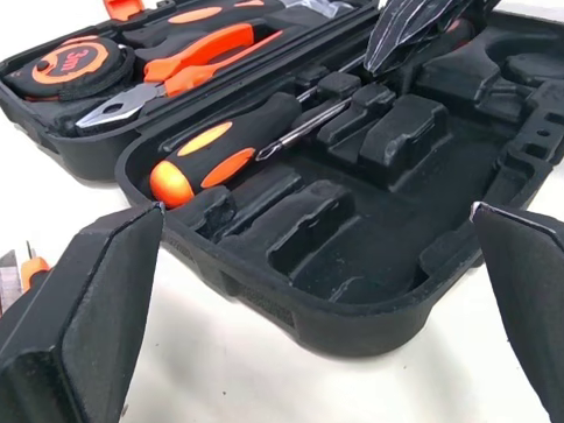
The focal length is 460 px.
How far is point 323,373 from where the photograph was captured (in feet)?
0.456

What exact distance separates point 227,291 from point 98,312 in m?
0.089

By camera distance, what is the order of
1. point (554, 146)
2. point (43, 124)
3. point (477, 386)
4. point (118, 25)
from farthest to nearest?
point (118, 25), point (43, 124), point (554, 146), point (477, 386)

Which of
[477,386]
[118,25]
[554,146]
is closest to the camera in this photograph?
[477,386]

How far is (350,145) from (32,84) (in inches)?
6.83

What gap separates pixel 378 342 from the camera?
13.3 cm

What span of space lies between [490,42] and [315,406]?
8.77 inches

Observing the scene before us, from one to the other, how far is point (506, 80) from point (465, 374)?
0.160m

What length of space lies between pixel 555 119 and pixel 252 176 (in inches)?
5.16

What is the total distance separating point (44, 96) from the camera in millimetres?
238

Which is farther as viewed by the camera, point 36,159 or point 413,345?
point 36,159

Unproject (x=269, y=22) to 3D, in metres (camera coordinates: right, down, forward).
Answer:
(-0.008, -0.124, 0.296)

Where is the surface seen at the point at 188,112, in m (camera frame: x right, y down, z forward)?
(-0.044, -0.046, 0.213)

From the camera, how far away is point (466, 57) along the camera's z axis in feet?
0.793

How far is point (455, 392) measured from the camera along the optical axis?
132 millimetres

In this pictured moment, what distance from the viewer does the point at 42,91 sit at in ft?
0.781

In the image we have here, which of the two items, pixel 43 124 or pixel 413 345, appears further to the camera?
pixel 43 124

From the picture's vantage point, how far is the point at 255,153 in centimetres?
20.1

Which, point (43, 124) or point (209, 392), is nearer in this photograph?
point (209, 392)

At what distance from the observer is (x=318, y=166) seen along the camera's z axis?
8.24 inches

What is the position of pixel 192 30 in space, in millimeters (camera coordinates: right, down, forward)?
(-56, -113, 284)

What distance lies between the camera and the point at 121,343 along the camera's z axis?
77 mm

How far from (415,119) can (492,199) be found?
0.055 meters
